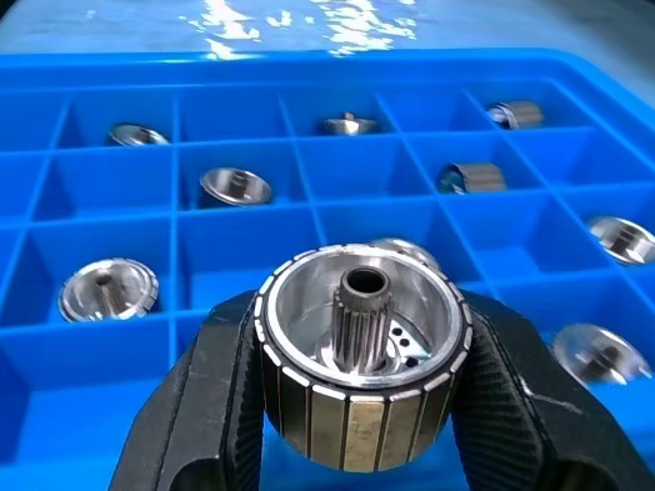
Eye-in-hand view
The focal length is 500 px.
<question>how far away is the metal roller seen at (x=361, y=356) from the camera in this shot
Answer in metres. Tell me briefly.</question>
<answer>Approximately 0.080 m.</answer>
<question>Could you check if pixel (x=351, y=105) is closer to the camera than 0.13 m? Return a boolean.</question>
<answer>false</answer>
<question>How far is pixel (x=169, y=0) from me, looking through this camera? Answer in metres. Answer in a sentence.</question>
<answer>That's 0.457 m.</answer>
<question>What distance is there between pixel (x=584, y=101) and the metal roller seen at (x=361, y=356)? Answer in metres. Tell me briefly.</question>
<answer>Roughly 0.262 m.</answer>
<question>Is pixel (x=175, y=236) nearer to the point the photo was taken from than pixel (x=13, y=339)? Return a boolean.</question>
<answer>false</answer>
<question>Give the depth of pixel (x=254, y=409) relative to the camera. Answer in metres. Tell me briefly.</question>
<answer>0.074 m or so.</answer>
